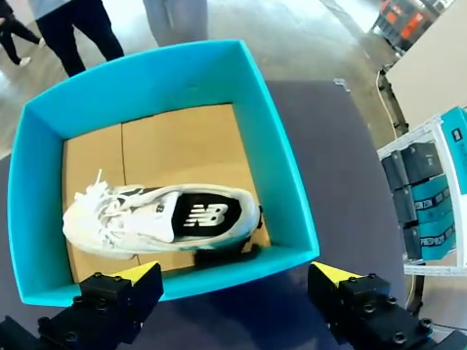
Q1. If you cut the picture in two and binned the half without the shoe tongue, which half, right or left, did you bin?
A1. right

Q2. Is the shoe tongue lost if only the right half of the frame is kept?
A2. yes

